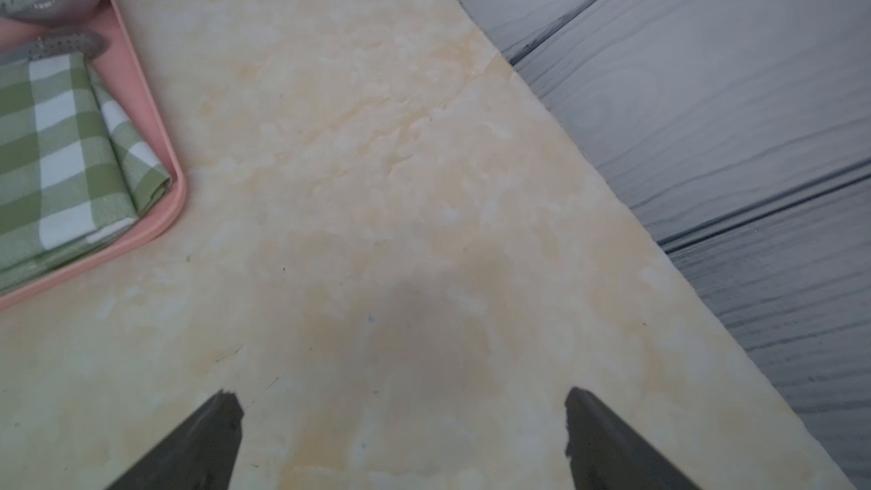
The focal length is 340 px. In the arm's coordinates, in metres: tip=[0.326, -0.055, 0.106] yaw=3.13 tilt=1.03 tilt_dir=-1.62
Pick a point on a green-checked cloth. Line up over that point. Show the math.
Green-checked cloth: at (44, 174)
Spot straight below the gripper: (394, 416)
Error right in the picture ≈ -0.211 m
Error up in the picture ≈ 0.112 m
Picture right, in the arm's axes = (cos(yaw), sin(yaw)) = (cos(3.13), sin(3.13)) = (-1.000, 0.012)
Picture up, in the arm's axes = (-sin(yaw), cos(yaw)) = (-0.012, -1.000)
Move = error right × picture right + error up × picture up = -0.211 × (-1.000, 0.012) + 0.112 × (-0.012, -1.000) = (0.210, -0.115) m
Target = tip + move = (0.326, -0.055) + (0.210, -0.115) = (0.536, -0.170) m
Distance to move = √(0.210² + (-0.115)²) = 0.239 m
Lined up before the move (within 0.02 m)? 0.239 ≥ 0.02, so no
